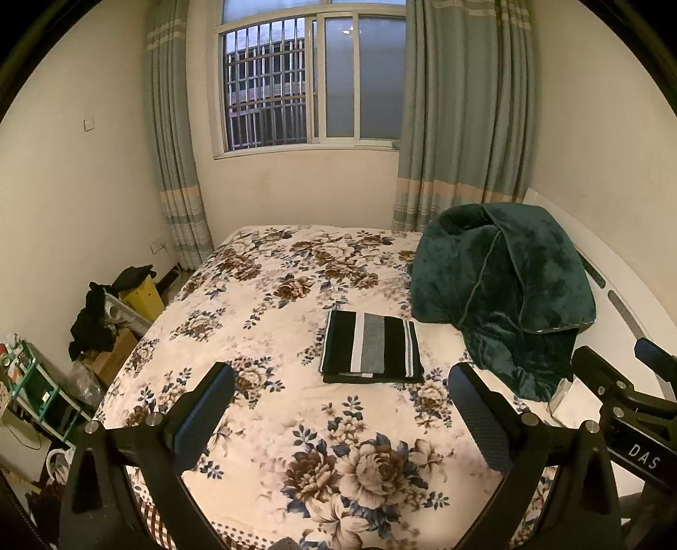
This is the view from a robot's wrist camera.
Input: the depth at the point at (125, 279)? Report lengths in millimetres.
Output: approximately 1289 mm
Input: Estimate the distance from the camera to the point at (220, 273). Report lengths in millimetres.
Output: approximately 1193 mm
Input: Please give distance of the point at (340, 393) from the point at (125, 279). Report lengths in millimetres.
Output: approximately 1576 mm
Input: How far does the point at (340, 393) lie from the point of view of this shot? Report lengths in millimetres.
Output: approximately 708 mm
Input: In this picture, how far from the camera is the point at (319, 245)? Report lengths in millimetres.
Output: approximately 1378 mm
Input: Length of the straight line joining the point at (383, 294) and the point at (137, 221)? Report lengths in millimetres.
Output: approximately 1828 mm
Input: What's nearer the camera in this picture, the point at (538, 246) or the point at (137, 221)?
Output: the point at (538, 246)
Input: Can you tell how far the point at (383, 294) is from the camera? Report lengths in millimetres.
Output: approximately 1058 mm
